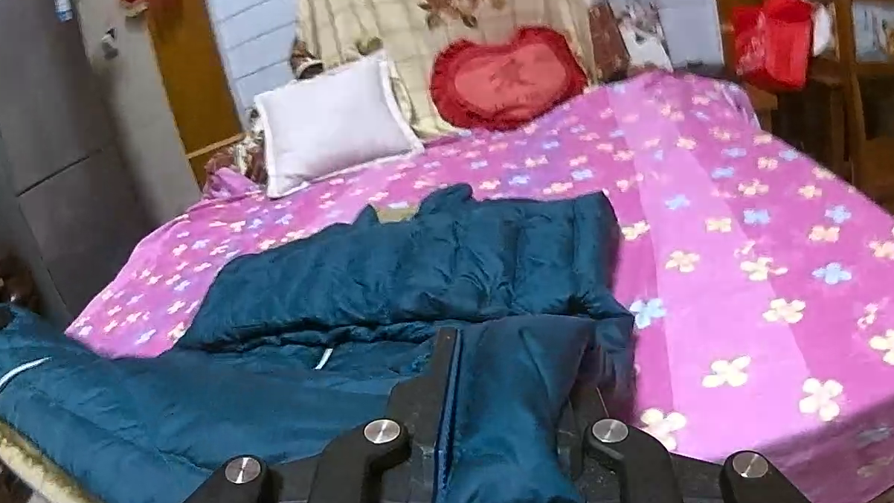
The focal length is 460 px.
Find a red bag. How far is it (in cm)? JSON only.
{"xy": [773, 34], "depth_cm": 104.6}
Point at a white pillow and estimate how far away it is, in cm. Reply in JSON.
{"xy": [332, 122], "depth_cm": 115.6}
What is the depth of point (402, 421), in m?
0.084
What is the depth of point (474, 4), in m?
1.288
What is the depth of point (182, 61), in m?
1.429
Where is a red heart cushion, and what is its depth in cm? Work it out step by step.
Position in the image: (480, 85)
Edges: (431, 94), (579, 65)
Size in the image = √((579 - 431)² + (94 - 65)²) = 151 px
True size ≈ 45.6 cm
Distance from the camera = focal length · true size / size in the image = 460 · 45.6 / 151 = 138.9 cm
